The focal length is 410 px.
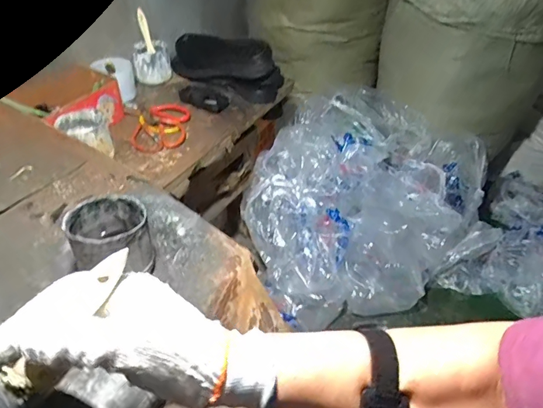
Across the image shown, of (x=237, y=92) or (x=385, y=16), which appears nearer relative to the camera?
(x=237, y=92)

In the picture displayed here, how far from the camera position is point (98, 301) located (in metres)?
0.27

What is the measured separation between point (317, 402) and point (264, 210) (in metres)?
0.85

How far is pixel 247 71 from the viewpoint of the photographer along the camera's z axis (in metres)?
1.05

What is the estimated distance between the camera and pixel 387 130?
127.0 centimetres

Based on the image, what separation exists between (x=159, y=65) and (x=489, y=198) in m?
1.17

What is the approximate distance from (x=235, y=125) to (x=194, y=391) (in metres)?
0.74

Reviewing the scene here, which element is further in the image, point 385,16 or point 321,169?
point 385,16

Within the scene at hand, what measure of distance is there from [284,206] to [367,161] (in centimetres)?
26.2

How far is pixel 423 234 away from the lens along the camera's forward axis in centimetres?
112.6

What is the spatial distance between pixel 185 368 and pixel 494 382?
222 mm

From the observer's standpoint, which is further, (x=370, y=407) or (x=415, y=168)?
(x=415, y=168)

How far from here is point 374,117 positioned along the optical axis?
129.8cm

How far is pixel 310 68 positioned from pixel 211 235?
0.94 m

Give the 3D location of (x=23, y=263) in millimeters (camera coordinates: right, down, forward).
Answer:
(-328, 79, 547)

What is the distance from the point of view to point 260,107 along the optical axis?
3.372ft

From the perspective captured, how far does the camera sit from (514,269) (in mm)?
1232

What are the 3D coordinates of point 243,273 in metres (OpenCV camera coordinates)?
(-0.037, 0.091, 0.547)

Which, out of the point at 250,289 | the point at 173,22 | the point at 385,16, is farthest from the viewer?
the point at 385,16

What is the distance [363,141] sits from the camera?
1.15 metres

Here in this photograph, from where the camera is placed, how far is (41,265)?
0.55 metres

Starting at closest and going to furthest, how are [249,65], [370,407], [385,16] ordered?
[370,407], [249,65], [385,16]

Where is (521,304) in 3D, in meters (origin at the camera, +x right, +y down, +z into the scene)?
(0.728, 0.292, 1.207)
